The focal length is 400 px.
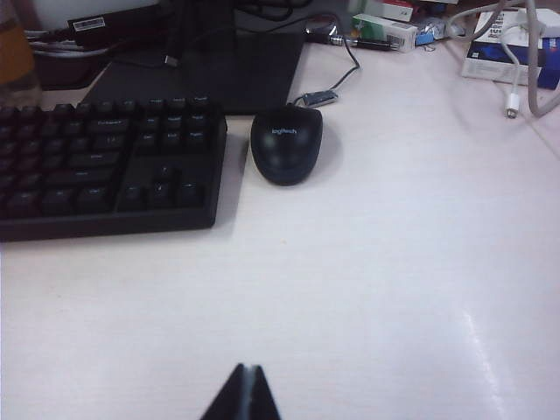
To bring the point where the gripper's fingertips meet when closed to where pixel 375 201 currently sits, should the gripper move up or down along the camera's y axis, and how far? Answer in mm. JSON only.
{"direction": "up", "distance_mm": 45}

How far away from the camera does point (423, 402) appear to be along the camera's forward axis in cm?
19.5

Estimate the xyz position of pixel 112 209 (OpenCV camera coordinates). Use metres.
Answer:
(-0.123, -0.001, 0.280)

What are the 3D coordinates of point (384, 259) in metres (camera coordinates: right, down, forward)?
(0.064, 0.032, 0.263)

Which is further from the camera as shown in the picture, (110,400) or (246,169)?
(246,169)

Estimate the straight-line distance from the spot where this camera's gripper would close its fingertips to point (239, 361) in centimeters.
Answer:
13.0

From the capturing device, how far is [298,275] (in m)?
0.257

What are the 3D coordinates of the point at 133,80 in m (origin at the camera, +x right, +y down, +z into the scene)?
(-0.180, -0.152, 0.466)

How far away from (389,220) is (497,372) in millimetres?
120

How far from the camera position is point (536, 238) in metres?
0.270

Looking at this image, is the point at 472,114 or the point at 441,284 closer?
the point at 441,284

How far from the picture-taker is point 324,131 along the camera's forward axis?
385 millimetres

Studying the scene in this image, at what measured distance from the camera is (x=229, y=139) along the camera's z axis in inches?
15.11

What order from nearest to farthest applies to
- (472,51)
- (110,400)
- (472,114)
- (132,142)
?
(110,400)
(132,142)
(472,114)
(472,51)

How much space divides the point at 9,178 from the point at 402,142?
32.1cm

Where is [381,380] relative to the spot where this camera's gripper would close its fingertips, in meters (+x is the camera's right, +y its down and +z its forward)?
(0.057, 0.049, 0.110)

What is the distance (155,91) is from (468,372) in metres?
0.402

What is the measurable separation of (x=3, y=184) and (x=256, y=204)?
0.607 ft

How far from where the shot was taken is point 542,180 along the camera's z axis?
31.4 centimetres

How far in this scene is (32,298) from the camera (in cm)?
25.4

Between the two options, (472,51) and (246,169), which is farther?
(472,51)

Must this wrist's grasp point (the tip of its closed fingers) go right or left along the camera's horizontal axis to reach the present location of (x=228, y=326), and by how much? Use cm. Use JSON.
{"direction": "left", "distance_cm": 2.5}

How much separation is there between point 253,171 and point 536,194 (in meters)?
0.223

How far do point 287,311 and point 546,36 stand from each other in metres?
0.467

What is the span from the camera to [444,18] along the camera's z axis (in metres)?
0.588

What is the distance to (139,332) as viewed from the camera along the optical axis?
232 millimetres

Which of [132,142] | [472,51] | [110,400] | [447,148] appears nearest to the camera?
[110,400]
